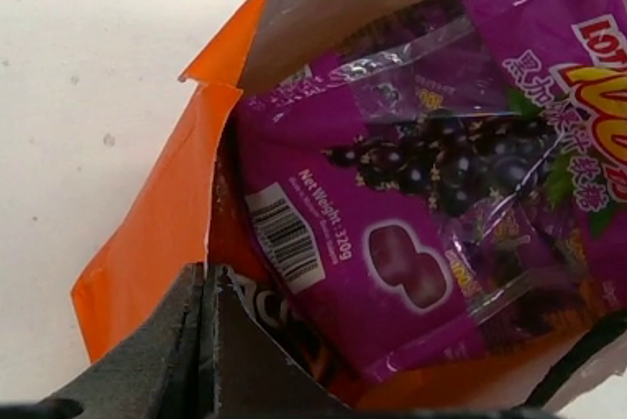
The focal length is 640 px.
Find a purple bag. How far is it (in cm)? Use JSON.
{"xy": [466, 184], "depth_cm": 20.9}
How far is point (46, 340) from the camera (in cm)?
35.9
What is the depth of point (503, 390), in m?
0.20
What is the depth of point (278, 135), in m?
0.22
